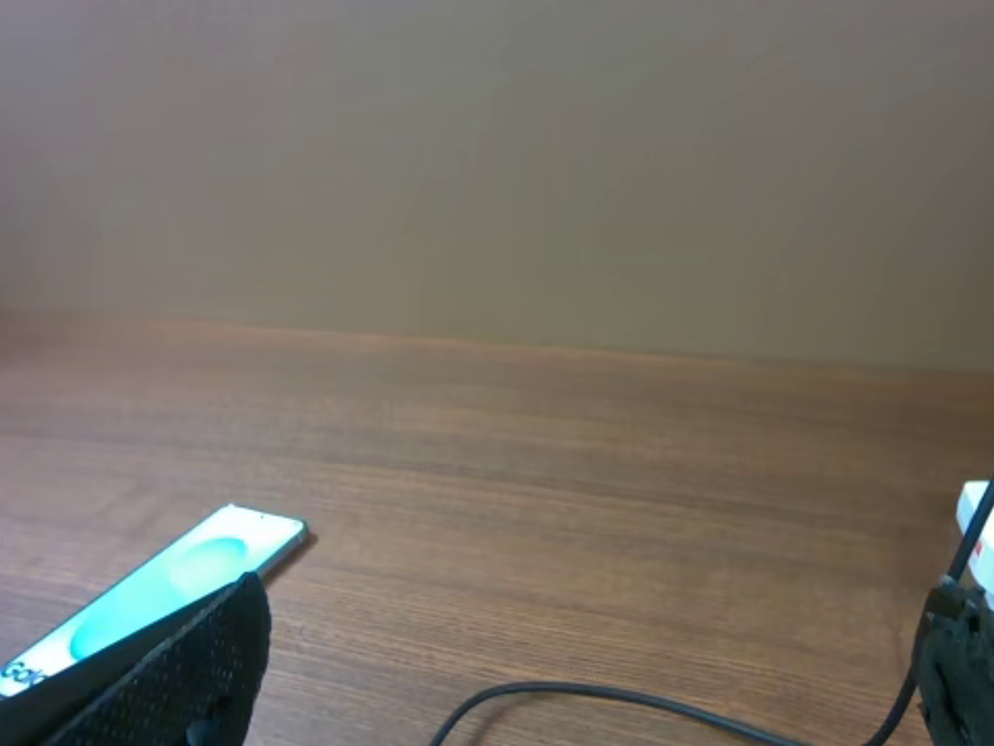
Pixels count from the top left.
**Question:** How big is the sideways gap from the hand to the phone at column 239, row 541, and which way in mm? Format: JSON Count right as positive.
**Answer:** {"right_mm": -204}

**Question:** Estimate depth: the phone at column 239, row 541. Measure in mm. Format: JSON
**Answer:** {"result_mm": 380}

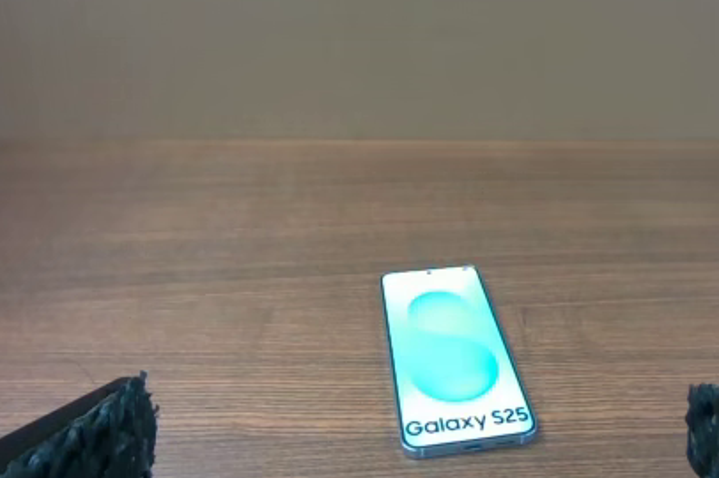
**Question:** How big is the sideways gap from the hand to the phone at column 464, row 411, and which way in mm? Format: JSON Positive means right.
**Answer:** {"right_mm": 17}

**Question:** Estimate depth: the phone at column 464, row 411. Measure in mm. Format: JSON
**Answer:** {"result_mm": 299}

